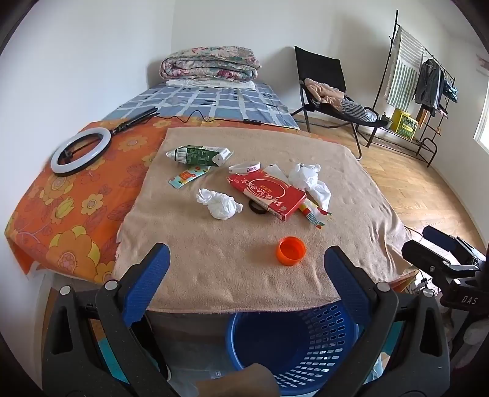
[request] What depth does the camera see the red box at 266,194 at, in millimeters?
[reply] About 359 mm.
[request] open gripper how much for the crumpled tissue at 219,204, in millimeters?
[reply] roughly 44 mm
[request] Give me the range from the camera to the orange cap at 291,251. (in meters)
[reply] Estimated at 0.305 m.
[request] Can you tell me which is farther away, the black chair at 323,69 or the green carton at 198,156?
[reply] I'd go with the black chair.
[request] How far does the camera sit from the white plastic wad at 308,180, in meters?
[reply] Approximately 0.381 m.
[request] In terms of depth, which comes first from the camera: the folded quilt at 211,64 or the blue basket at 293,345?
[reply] The blue basket, it seems.
